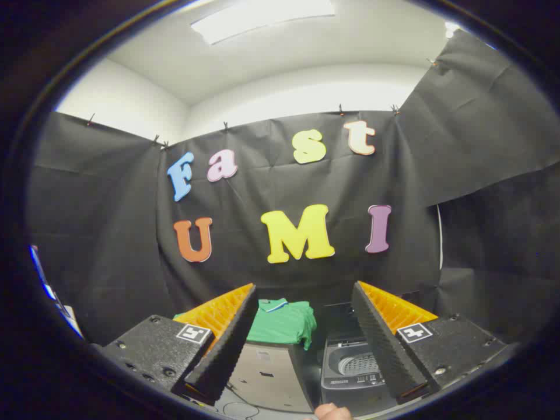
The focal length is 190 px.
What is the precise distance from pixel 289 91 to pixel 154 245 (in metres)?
1.81

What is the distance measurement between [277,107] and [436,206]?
1.49 metres

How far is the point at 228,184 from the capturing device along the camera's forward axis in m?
1.08

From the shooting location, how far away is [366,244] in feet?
2.93

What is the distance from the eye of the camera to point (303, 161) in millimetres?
1027

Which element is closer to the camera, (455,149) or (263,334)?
(263,334)

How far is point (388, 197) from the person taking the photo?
2.964ft

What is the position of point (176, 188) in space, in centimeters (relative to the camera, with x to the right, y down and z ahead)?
(-72.5, -16.7, 115.2)

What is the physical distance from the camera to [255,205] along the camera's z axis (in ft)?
3.38

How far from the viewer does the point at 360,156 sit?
0.96 m

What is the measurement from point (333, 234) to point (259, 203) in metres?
0.44

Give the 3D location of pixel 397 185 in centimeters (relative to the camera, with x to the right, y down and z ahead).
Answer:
(65.3, -16.5, 89.9)

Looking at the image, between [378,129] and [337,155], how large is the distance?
373mm

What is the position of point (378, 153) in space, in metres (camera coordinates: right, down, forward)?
(0.567, -0.393, 0.953)

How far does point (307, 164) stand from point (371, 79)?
1.38 metres

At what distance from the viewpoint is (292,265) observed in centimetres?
95.3

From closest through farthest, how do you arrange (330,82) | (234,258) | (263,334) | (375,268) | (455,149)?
(263,334) → (455,149) → (375,268) → (234,258) → (330,82)

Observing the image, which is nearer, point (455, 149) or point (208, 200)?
point (455, 149)

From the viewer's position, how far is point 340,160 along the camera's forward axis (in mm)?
987

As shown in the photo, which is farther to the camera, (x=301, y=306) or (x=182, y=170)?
(x=182, y=170)

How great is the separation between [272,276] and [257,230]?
0.30 metres

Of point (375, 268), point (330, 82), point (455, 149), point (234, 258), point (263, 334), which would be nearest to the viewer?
point (263, 334)

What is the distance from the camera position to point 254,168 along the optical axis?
106.6 centimetres
